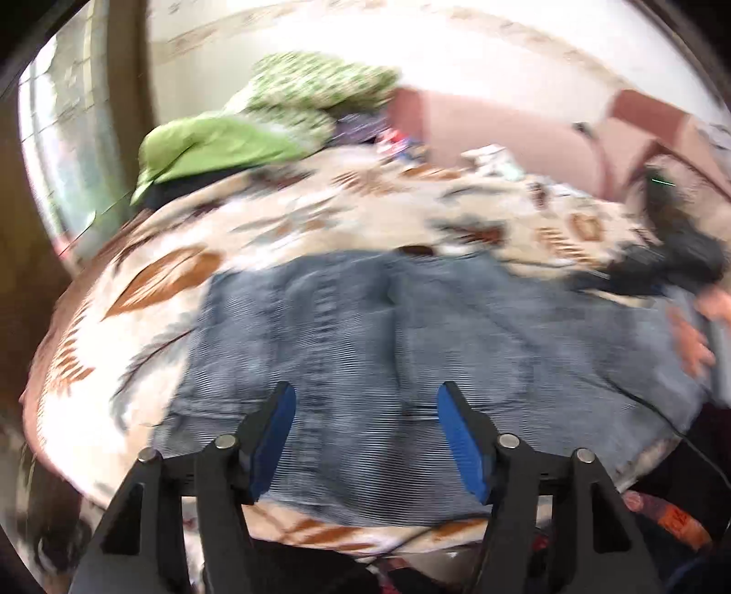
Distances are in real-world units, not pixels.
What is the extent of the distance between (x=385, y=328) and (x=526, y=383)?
0.384 ft

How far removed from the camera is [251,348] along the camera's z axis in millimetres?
168

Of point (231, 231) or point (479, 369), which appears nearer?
point (479, 369)

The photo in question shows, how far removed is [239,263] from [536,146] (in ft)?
2.71

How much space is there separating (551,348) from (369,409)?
0.568 feet

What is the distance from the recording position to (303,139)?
503 millimetres

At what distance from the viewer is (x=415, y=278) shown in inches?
8.36

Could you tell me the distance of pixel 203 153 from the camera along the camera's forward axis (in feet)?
1.38

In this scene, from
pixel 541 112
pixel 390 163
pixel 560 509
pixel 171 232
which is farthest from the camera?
pixel 541 112

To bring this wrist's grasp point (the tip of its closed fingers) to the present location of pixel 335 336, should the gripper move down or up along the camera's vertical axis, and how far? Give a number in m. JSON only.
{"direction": "up", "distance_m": 0.021}

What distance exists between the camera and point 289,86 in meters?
0.47

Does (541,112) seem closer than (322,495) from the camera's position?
No

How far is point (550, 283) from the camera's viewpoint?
26.3cm

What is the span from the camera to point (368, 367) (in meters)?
0.16

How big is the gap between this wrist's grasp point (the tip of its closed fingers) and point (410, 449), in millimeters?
48

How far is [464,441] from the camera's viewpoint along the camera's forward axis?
7.8cm

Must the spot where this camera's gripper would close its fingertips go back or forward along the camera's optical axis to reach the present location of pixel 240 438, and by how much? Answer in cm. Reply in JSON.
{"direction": "back", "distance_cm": 5.9}

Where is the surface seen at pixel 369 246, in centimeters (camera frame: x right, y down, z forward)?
(0.6, -7.7, 31.4)

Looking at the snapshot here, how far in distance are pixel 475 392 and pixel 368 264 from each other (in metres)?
0.12

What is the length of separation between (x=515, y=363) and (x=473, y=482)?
151 millimetres

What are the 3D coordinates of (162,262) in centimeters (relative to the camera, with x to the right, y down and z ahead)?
(-26.0, -6.6, 28.8)

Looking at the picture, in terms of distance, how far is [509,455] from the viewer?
64mm

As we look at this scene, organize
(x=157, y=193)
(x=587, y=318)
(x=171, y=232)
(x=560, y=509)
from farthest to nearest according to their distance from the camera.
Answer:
1. (x=157, y=193)
2. (x=171, y=232)
3. (x=587, y=318)
4. (x=560, y=509)

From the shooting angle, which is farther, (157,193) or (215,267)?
(157,193)

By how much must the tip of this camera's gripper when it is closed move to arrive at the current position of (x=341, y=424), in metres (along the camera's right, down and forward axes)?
(-0.012, 0.026, 0.016)

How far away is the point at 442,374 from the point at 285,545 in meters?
0.17

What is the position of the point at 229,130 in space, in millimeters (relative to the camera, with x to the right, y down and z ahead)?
(-264, -360, 416)
